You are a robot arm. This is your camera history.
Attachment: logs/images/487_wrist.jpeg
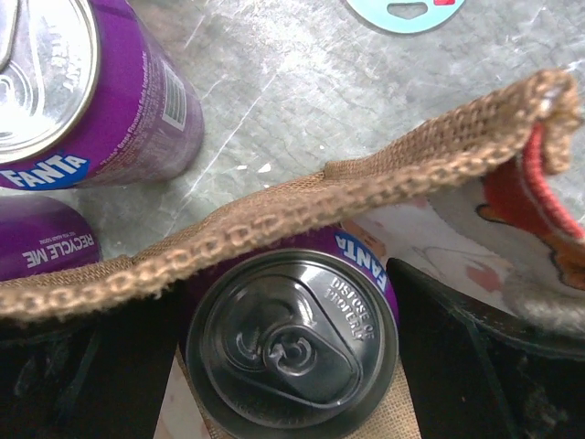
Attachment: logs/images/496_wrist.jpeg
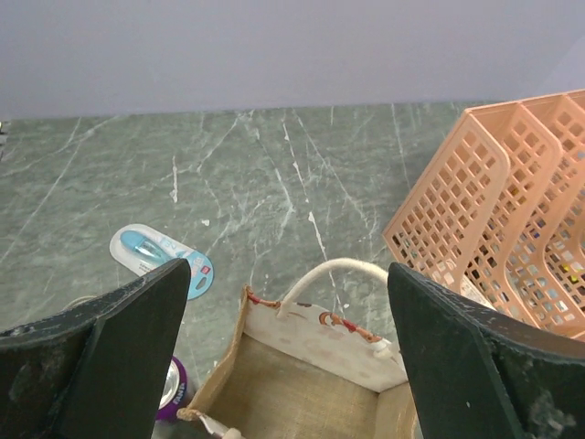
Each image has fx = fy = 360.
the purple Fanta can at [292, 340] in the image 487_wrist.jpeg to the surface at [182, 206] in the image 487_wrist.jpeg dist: 130 mm
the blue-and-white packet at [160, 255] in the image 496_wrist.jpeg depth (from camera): 537 mm
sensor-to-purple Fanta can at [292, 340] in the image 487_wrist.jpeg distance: 87 mm
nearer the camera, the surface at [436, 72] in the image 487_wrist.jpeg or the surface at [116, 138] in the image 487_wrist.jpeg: The surface at [116, 138] in the image 487_wrist.jpeg
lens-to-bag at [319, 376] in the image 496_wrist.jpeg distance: 476 mm
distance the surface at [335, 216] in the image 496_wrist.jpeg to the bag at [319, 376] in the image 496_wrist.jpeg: 269 mm
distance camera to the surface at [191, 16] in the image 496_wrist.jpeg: 575 mm
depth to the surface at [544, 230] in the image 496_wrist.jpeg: 509 mm
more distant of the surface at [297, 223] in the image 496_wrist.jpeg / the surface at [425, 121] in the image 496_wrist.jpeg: The surface at [425, 121] in the image 496_wrist.jpeg
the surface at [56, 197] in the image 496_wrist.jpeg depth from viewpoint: 572 mm
